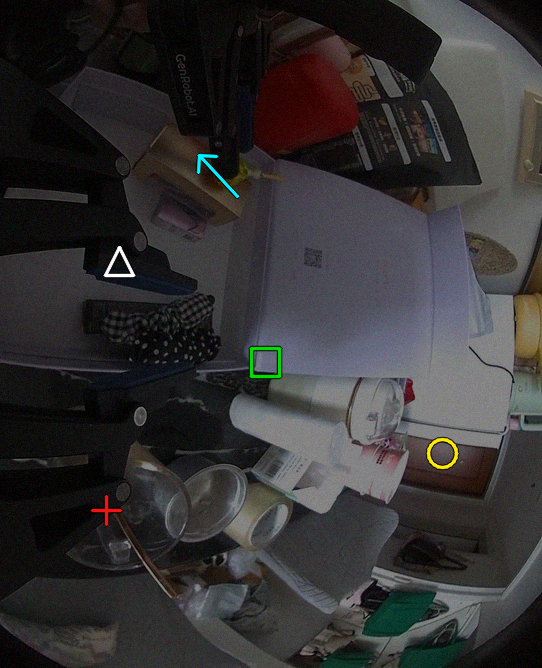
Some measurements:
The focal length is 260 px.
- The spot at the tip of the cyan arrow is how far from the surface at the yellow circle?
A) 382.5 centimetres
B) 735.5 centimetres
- A
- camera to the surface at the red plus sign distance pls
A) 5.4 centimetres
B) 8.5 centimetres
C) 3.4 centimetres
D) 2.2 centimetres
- A
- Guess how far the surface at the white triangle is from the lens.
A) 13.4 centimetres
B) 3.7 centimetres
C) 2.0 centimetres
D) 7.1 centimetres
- D
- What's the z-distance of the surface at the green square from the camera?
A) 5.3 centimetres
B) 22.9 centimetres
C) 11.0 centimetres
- B
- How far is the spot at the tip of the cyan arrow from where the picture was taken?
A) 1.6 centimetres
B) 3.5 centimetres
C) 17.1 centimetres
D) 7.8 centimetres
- C
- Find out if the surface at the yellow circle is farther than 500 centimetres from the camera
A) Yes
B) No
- B
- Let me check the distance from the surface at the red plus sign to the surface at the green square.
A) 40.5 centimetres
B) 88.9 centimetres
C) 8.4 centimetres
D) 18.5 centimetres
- D
